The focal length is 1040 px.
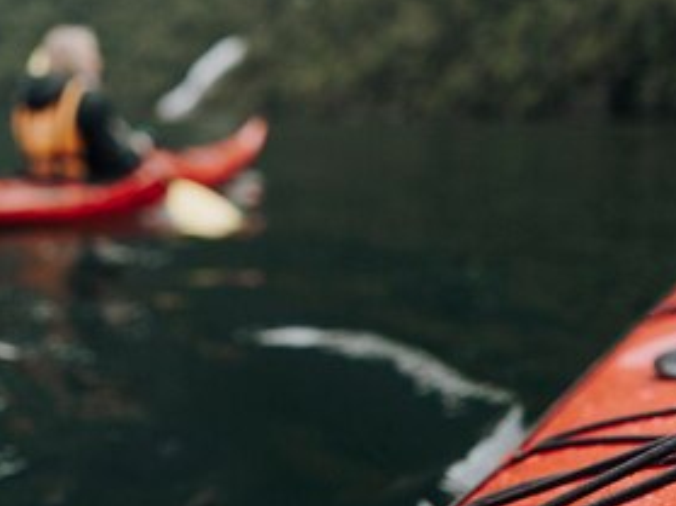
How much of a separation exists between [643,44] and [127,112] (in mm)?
29458

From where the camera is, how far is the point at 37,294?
7.57 metres

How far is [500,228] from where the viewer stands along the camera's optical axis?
1122 cm

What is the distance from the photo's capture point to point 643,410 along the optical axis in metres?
3.11

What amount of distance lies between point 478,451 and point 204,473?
1.24 m

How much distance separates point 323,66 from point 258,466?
58.9 meters

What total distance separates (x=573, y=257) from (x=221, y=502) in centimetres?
608

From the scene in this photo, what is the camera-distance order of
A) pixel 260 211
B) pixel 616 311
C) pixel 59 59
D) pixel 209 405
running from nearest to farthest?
pixel 209 405 < pixel 616 311 < pixel 59 59 < pixel 260 211

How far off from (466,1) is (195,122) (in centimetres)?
1763

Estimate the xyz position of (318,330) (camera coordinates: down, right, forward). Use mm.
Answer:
(506, -133, 6834)

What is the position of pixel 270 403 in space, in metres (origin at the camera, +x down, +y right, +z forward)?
(0.77, -0.35, 5.37)

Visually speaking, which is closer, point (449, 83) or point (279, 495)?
point (279, 495)

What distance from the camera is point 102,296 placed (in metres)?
7.71

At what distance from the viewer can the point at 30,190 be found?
9913 millimetres

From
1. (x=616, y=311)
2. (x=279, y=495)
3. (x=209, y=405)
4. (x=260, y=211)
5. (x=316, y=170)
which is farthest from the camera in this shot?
(x=316, y=170)

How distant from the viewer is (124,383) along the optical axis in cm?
561

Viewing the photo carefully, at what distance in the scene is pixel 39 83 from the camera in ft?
31.9

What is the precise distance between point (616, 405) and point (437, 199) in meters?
10.7

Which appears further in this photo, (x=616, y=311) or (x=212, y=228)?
(x=212, y=228)

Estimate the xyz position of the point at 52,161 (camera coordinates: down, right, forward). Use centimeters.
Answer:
(-93, -288, 1024)

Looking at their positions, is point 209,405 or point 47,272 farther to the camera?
point 47,272

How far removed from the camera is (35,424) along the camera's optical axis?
4.83 m

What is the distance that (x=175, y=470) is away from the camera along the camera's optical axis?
4399 millimetres
